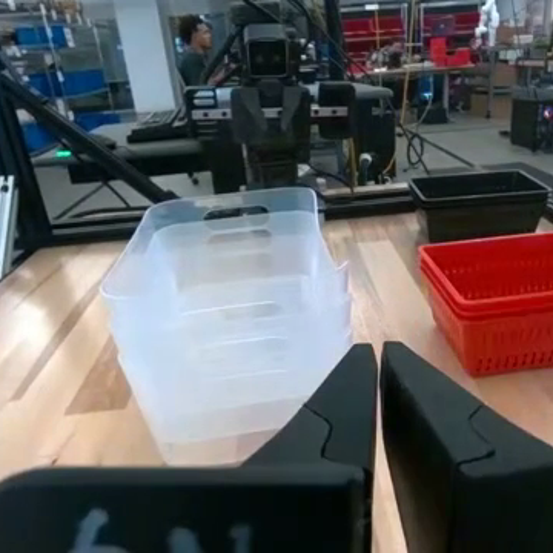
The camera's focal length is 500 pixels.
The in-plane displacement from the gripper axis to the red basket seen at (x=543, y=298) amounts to 5 inches right and 3 inches down.
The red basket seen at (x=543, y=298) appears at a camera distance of 13 inches.
